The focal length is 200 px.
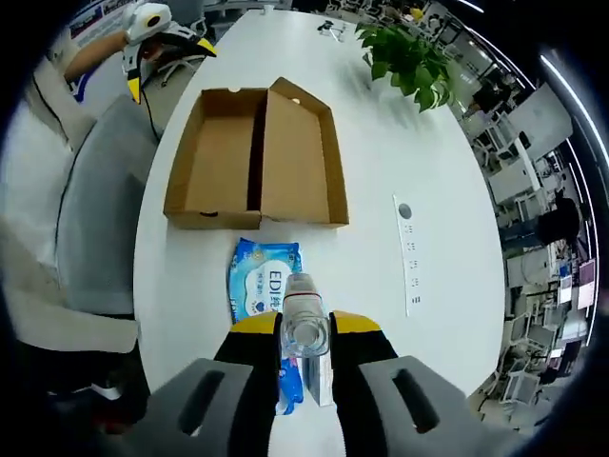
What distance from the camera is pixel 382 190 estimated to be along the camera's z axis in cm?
44.4

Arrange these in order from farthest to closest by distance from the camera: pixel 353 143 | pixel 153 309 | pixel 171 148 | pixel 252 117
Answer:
1. pixel 353 143
2. pixel 252 117
3. pixel 171 148
4. pixel 153 309

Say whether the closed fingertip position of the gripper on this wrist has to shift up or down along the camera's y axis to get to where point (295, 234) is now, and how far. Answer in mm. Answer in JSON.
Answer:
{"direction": "up", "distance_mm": 38}

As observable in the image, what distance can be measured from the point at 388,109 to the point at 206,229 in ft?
2.146

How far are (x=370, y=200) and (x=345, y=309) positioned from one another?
0.240m

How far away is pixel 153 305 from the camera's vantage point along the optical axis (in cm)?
27.1

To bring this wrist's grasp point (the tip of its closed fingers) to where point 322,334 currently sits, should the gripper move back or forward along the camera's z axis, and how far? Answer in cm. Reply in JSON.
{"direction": "back", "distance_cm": 3.2}

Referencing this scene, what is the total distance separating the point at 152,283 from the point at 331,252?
13.86 inches

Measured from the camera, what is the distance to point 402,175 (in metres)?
0.476

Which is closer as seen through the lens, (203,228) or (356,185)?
(203,228)

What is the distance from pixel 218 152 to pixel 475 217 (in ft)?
2.657

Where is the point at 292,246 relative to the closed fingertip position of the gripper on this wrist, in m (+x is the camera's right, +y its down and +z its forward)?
(-0.032, -0.021, 0.195)

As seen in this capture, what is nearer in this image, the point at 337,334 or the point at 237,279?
the point at 337,334

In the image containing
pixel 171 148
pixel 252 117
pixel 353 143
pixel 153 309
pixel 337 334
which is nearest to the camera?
pixel 337 334

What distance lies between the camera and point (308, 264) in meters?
0.360

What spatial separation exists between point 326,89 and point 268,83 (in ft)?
0.595

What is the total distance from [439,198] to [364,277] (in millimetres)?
348

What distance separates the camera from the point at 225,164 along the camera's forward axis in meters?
0.378

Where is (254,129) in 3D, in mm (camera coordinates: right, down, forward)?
(-118, -220, 416)

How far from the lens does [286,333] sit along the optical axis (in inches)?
3.81

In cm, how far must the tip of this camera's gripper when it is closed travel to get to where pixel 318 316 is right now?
2.5

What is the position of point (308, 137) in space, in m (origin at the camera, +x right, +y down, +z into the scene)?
(0.007, -0.188, 0.403)

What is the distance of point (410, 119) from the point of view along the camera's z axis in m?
0.577

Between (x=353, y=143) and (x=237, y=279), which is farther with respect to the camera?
(x=353, y=143)

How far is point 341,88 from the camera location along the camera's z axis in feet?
1.773

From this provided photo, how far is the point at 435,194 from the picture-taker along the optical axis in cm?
49.0

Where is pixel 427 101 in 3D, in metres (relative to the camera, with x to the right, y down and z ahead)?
(0.367, -0.371, 0.433)
